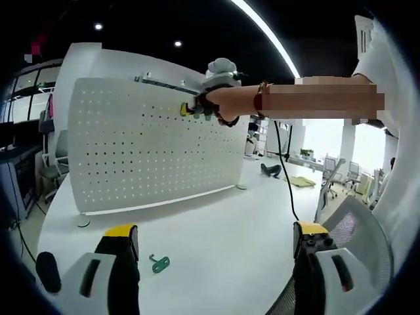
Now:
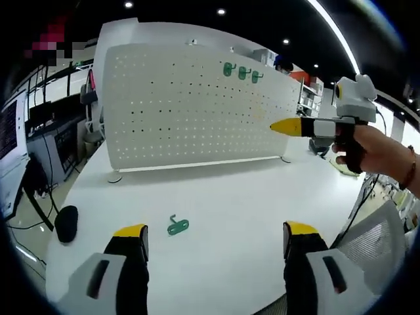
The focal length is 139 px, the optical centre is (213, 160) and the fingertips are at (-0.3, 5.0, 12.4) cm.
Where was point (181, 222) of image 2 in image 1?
[163, 259]
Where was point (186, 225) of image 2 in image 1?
[167, 262]
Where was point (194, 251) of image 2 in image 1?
[183, 284]
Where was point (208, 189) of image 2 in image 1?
[177, 226]
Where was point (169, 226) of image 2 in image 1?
[153, 265]
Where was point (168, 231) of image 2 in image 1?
[153, 270]
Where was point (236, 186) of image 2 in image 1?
[202, 219]
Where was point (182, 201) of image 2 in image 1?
[157, 240]
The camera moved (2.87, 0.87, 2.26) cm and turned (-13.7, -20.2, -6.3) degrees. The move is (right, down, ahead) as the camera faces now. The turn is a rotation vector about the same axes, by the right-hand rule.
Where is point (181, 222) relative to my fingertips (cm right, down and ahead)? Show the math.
Same point in image 1: (163, 259)
Lens distortion: too large to triangulate
Estimated depth ≈ 23.2 cm
Right of the camera ≈ -5.7 cm
Down from the camera ≈ 11.2 cm
Offset = (right, down, depth) - fingertips = (-5.7, 11.2, 23.2) - (-0.3, 5.0, 12.4) = (-5.4, 6.2, 10.8) cm
Between the fingers? no
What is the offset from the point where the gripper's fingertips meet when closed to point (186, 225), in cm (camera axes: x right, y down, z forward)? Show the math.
Same point in image 1: (167, 262)
Lens distortion: too large to triangulate
Estimated depth ≈ 23.6 cm
Right of the camera ≈ -5.1 cm
Down from the camera ≈ 12.0 cm
Offset = (right, down, depth) - fingertips = (-5.1, 12.0, 23.6) - (-0.3, 5.0, 12.4) = (-4.8, 7.0, 11.2) cm
Between the fingers? no
